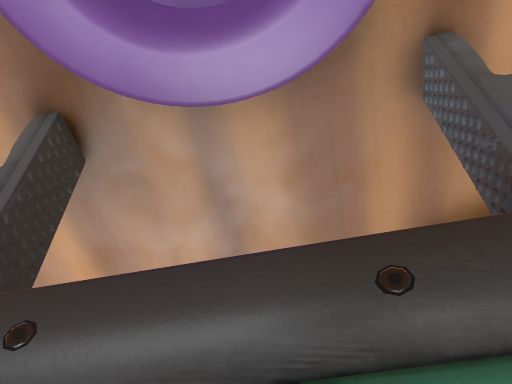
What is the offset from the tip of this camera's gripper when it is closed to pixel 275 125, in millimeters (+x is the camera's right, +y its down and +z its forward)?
(11, 6, 6)

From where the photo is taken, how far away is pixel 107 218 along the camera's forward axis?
0.18 meters

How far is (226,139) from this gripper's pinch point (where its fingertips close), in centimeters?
1.4

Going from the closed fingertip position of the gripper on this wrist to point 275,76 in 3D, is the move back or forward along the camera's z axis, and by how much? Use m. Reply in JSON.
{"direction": "back", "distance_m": 0.024}

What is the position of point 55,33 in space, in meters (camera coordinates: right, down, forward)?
(-0.049, -0.039, 0.118)

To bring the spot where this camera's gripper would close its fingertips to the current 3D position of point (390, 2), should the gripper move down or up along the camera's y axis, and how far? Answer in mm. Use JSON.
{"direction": "up", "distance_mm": 24}

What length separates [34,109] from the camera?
0.15 meters

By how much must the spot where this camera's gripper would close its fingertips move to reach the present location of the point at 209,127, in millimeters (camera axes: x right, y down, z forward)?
(-10, 7, 6)

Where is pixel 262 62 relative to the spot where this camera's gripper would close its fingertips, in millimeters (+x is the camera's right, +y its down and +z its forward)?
(6, -6, -26)

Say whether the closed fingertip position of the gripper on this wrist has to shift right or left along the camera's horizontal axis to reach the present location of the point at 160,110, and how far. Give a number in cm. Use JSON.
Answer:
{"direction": "left", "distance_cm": 2.5}

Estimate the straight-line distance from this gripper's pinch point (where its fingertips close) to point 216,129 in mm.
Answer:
12

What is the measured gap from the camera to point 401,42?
5.48 inches

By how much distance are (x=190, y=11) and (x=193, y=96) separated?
0.86 inches

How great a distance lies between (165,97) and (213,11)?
2.6cm

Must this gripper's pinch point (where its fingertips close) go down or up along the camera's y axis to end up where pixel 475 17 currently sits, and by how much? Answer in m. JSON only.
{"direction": "up", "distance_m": 0.021}

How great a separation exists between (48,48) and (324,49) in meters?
0.07

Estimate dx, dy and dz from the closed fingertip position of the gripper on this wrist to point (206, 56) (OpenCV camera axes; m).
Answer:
(-0.008, -0.008, -0.026)

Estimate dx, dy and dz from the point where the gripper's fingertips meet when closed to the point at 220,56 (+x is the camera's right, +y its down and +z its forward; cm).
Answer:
(-0.4, -0.8, -2.6)

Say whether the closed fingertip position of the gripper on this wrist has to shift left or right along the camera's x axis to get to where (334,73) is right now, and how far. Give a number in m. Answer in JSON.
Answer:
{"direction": "right", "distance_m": 0.028}

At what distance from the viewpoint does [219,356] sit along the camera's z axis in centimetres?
5.7
